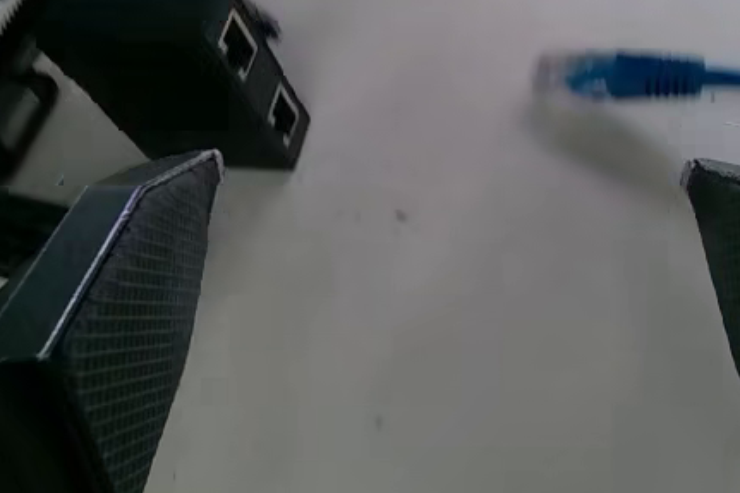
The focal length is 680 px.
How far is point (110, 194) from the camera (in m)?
0.077
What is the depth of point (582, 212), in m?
0.154
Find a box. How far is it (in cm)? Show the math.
Location: (179, 62)
Edge pixels: (38, 48), (285, 77)
Size in the image = √((285 − 38)² + (77 − 48)²) = 249 px
Physical size ≈ 5.7 cm
Distance = focal length × physical size / size in the image = 680 × 5.7 / 249 = 15.6 cm
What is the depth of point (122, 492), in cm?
6.6
